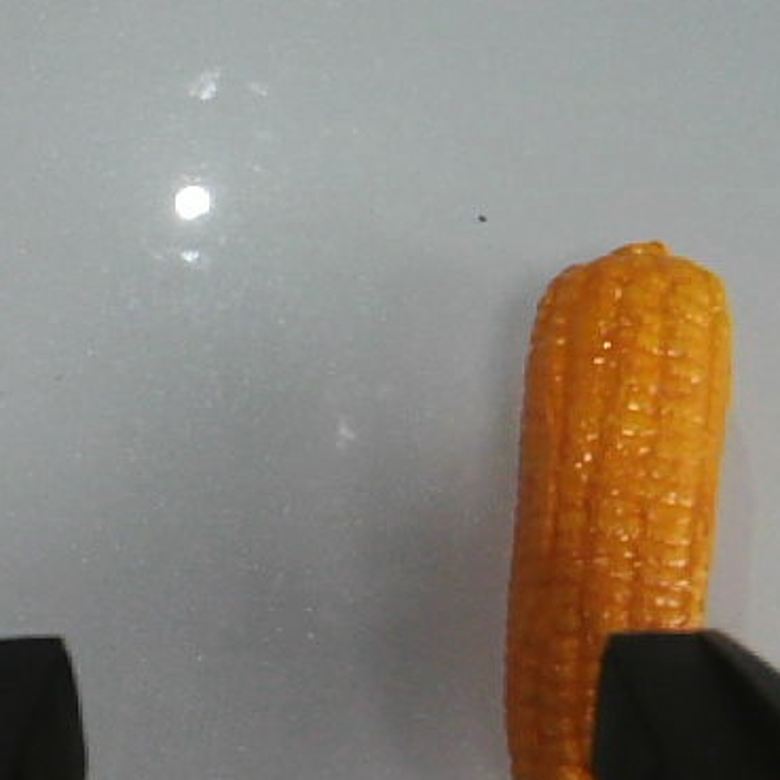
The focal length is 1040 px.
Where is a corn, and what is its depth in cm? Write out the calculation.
Position in the image: (630, 341)
Endpoints: (515, 554), (706, 570)
Span in the image = √((706 − 515)² + (570 − 554)²) = 192 px
Actual span ≈ 3.9 cm
Depth = focal length × actual span / span in the image = 1040 × 3.9 / 192 = 21.1 cm
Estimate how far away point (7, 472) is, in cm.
27.5
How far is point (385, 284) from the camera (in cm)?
28.0
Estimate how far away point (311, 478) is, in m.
0.267
